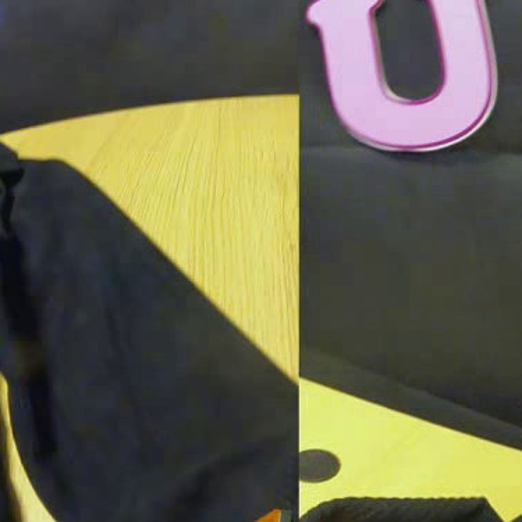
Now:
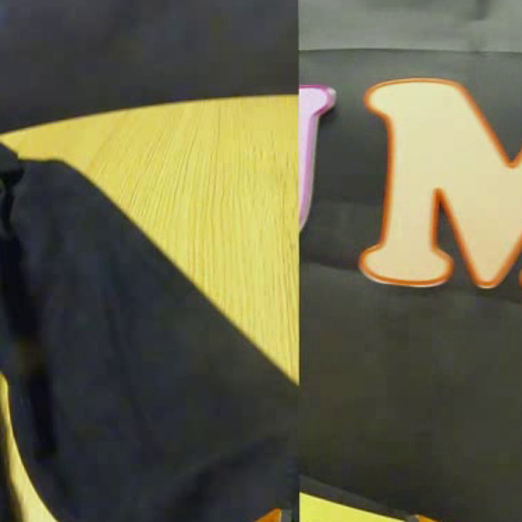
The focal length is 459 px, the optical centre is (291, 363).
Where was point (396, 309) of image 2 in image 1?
out of view
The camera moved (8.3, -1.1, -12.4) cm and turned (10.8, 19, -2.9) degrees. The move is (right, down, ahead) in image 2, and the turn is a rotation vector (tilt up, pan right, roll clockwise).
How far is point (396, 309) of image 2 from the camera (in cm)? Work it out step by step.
Match in image 1: out of view, so can't triangulate
Depth ≈ 59.1 cm
